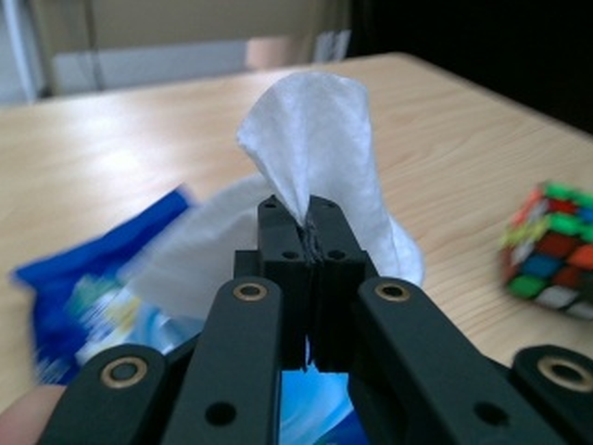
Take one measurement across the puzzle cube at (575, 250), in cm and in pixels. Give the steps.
Actual span ≈ 8.0 cm
Opposite edges: (559, 310), (591, 194)
Span in pixels = √((591 − 559)² + (310 − 194)²) = 120 px
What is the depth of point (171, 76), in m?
1.90
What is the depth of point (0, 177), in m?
0.33
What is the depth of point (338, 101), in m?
0.11
